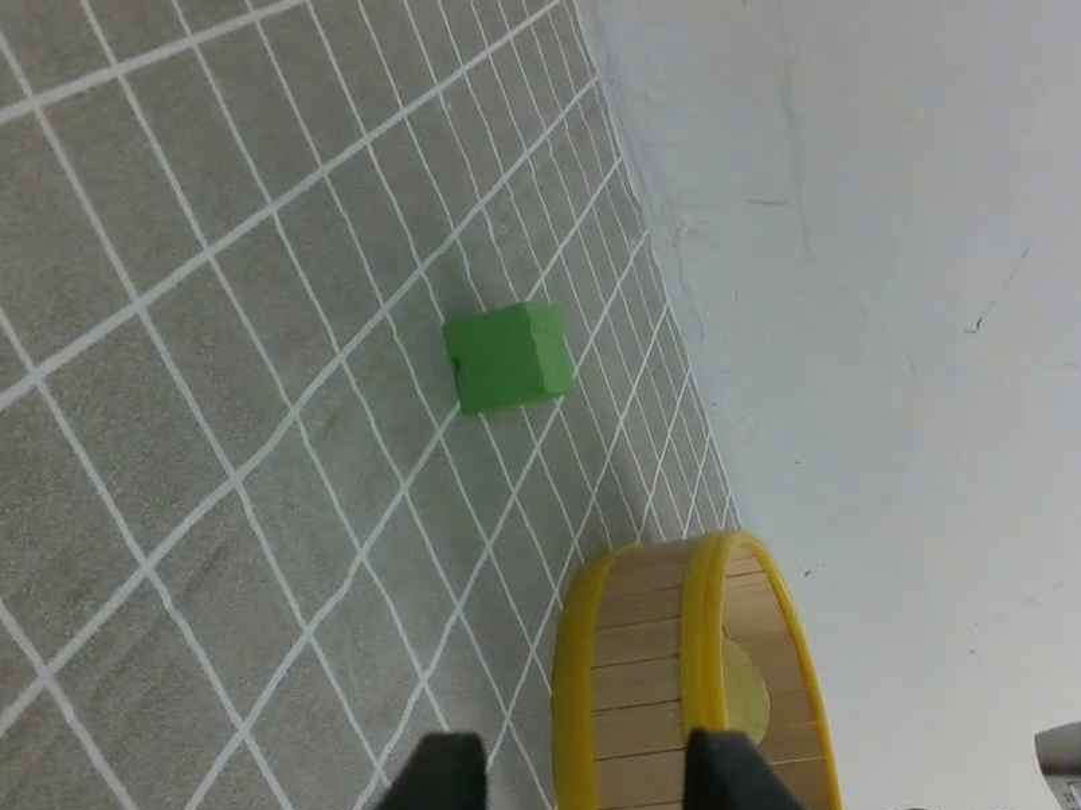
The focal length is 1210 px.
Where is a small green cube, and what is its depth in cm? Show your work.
Location: (510, 353)
Edges: (498, 310), (521, 405)
Apparent size = sqrt((521 - 498)^2 + (405 - 310)^2) = 98 px
Real size: about 3.6 cm
Depth = focal length * real size / apparent size = 1210 * 3.6 / 98 = 44.4 cm
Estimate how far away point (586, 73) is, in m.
0.75
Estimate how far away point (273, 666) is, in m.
0.29
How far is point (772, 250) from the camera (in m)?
0.78
